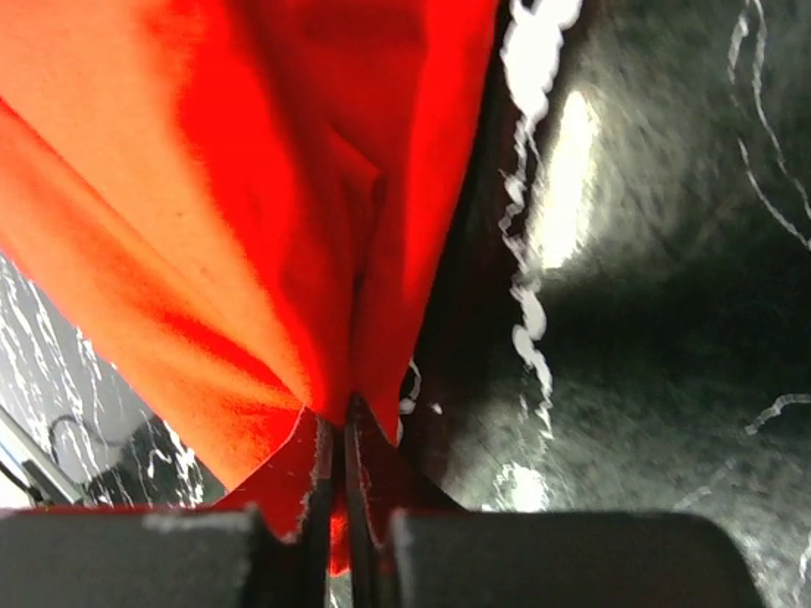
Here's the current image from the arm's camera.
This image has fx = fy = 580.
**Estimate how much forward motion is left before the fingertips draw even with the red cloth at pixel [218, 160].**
0.038 meters

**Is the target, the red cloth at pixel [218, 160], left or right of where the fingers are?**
left

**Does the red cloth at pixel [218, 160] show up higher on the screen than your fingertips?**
yes

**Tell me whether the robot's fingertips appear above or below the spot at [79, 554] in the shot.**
above

